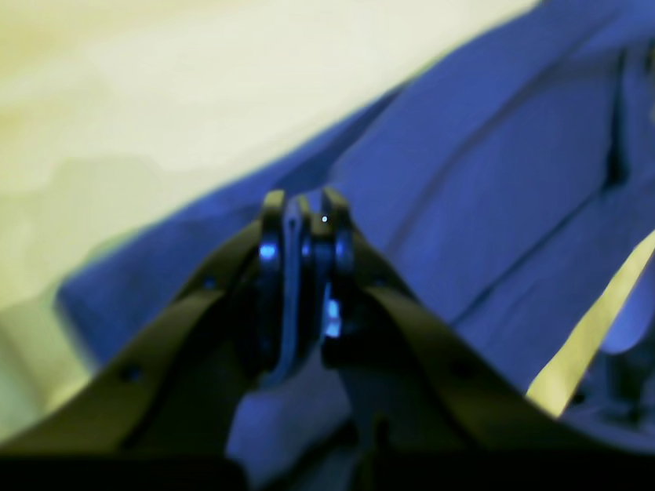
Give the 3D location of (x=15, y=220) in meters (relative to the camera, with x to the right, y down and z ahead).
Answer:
(-0.114, -0.009, 0.147)

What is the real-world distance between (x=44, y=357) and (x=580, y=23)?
493mm

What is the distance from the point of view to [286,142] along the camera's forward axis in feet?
0.715

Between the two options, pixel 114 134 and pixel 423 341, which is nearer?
pixel 423 341

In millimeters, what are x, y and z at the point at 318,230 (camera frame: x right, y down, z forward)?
(-3, -4, 105)

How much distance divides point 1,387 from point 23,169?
7.9 cm

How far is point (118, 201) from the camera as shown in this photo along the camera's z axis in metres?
0.169

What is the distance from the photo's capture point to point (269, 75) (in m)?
0.213

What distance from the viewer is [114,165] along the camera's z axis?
0.169 m

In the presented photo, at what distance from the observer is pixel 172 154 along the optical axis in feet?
0.601

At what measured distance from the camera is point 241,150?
0.665 ft

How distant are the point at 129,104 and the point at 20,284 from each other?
0.272 ft

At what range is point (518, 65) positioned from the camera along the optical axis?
34.4 cm

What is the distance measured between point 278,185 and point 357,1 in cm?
12.9

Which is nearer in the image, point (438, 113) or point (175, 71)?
point (175, 71)

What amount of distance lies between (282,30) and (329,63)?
1.25 inches

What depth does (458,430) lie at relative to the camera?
5.7 cm

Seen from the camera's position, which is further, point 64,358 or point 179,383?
point 64,358

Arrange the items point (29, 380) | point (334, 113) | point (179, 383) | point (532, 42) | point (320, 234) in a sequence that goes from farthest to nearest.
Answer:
point (532, 42), point (334, 113), point (29, 380), point (320, 234), point (179, 383)

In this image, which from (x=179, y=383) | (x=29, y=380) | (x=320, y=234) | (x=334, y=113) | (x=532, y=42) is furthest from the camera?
(x=532, y=42)

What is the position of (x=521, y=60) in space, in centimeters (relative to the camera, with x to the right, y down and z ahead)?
(15.2, -14.7, 34.8)

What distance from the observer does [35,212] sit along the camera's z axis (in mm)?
151

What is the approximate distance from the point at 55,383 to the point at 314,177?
148mm
